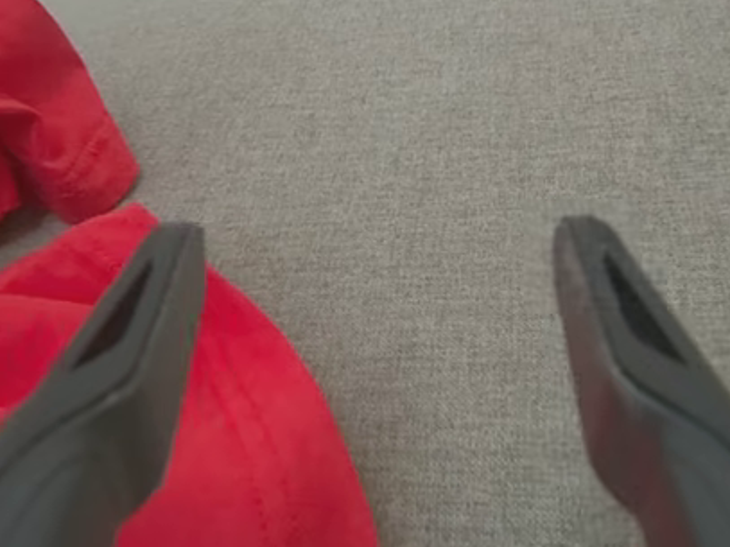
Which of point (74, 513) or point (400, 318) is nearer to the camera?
point (74, 513)

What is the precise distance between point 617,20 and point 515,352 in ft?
0.431

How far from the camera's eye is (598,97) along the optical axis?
0.763ft

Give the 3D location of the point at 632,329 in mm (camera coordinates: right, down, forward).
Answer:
(28, 6, 94)

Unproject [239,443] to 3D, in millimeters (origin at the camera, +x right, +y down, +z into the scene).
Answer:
(-22, 29, 160)

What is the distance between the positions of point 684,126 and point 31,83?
0.169m

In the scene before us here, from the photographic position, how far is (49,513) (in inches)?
2.78

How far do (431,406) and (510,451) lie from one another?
0.060 feet

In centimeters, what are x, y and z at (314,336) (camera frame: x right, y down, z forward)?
(-1.1, 1.3, 19.7)

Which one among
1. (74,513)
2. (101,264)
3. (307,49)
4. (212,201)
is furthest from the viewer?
(307,49)

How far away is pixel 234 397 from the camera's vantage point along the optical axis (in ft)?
0.547

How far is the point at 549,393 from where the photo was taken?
0.569 ft

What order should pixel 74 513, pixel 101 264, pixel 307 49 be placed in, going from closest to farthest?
pixel 74 513, pixel 101 264, pixel 307 49

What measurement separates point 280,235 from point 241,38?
4.59 inches

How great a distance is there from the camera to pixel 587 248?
9.9 cm

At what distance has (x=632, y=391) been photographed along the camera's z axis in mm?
85

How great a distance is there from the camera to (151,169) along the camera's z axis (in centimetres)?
25.5

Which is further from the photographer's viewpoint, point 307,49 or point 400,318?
point 307,49

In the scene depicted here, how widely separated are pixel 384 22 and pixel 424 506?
7.09 inches

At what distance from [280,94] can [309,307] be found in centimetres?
9.3

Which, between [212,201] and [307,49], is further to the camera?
[307,49]

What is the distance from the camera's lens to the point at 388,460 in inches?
6.82

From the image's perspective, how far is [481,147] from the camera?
0.228m
